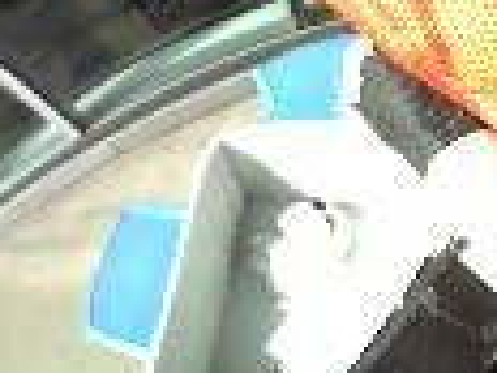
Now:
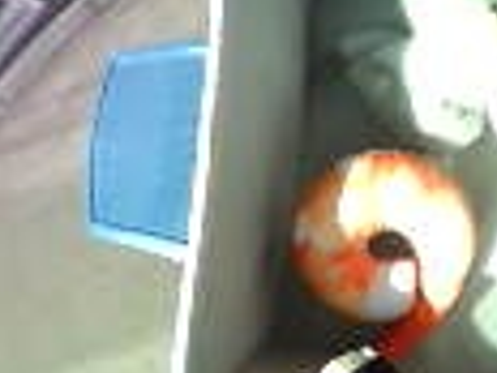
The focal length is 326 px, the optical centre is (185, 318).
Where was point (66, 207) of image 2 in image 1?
[61, 311]
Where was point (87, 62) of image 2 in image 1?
[103, 194]
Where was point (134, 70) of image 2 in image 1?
[140, 220]
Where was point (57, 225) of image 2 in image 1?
[49, 324]
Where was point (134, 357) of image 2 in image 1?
out of view
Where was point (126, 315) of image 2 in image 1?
out of view
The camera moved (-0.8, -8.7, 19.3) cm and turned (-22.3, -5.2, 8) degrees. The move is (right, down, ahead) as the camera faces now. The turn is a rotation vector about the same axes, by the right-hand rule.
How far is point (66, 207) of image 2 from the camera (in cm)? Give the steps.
Same point in image 1: (61, 311)
Lens distortion: too large to triangulate
Estimated depth: about 146.3 cm
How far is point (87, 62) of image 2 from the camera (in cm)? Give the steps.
Same point in image 1: (103, 194)
Lens distortion: too large to triangulate
Estimated depth: about 120.6 cm
